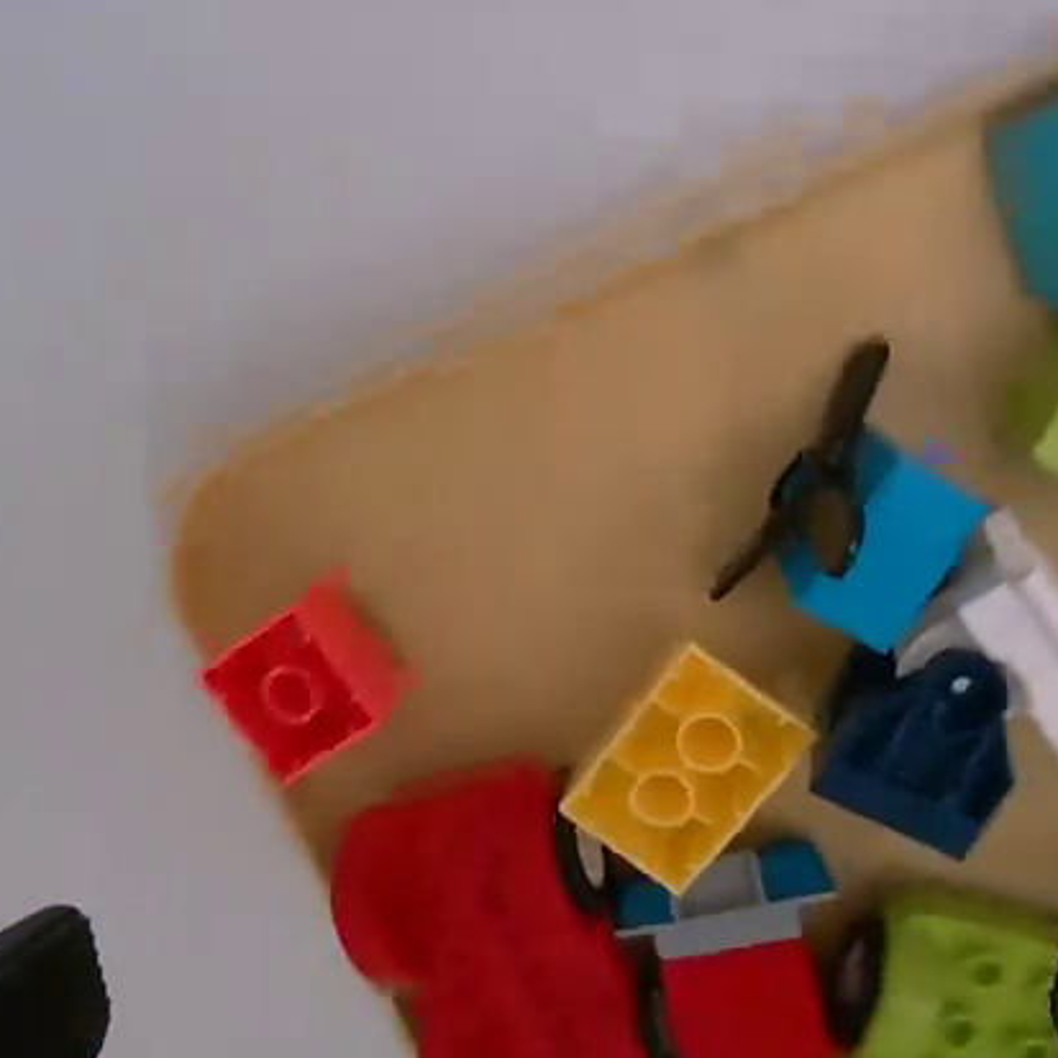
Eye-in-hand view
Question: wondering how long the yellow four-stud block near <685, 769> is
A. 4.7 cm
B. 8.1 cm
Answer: A. 4.7 cm

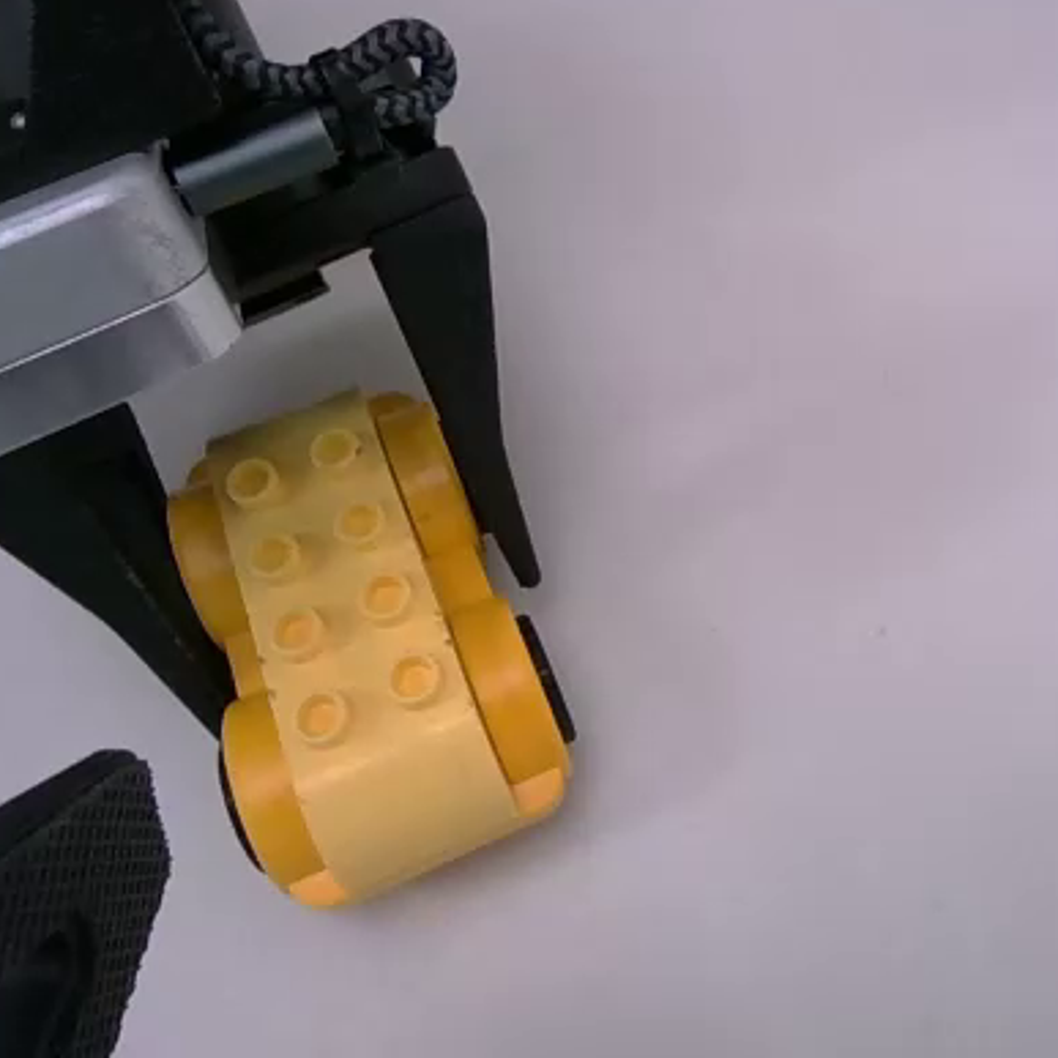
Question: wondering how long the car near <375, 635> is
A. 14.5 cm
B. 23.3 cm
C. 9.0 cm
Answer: C. 9.0 cm

